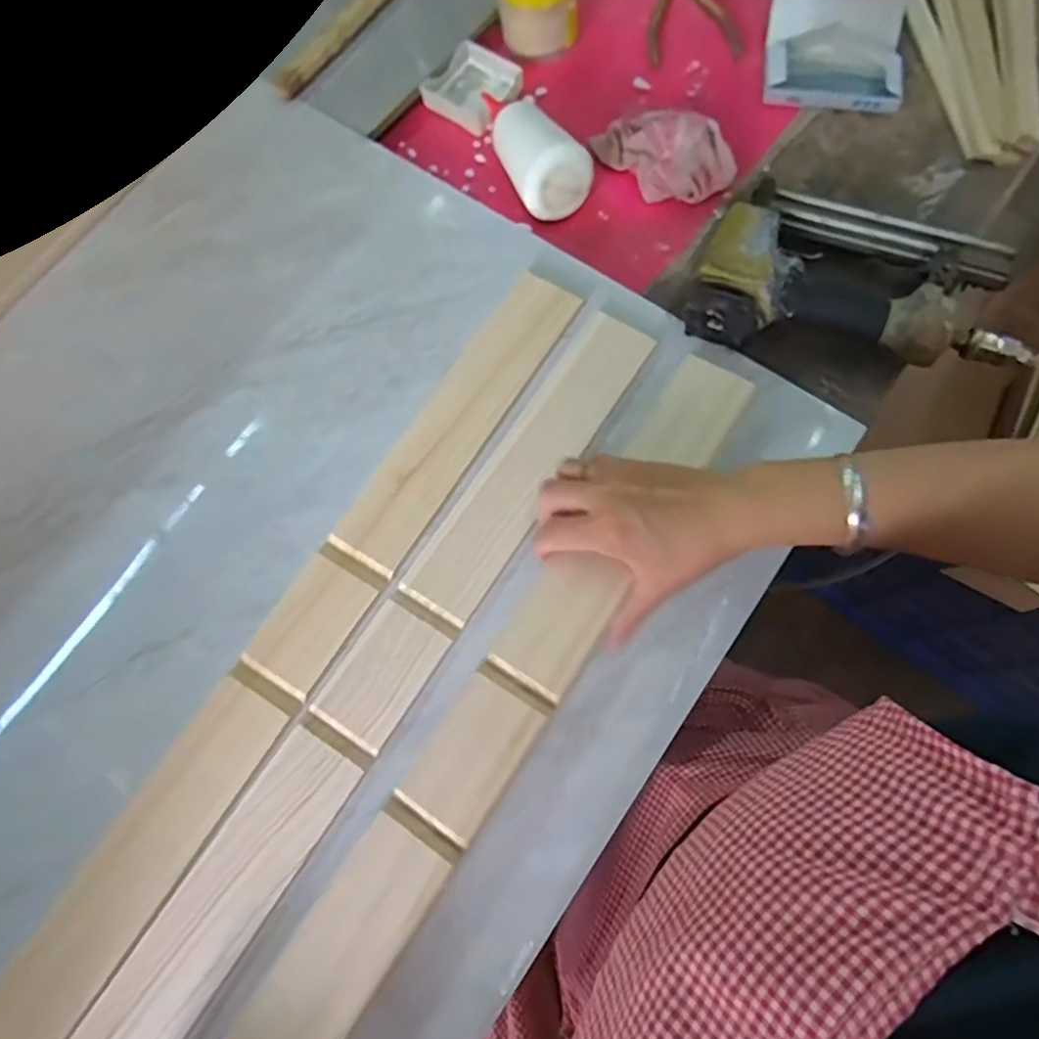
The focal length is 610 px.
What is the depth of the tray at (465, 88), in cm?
59.5
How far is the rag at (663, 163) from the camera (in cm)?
54.7
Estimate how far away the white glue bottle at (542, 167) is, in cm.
54.8
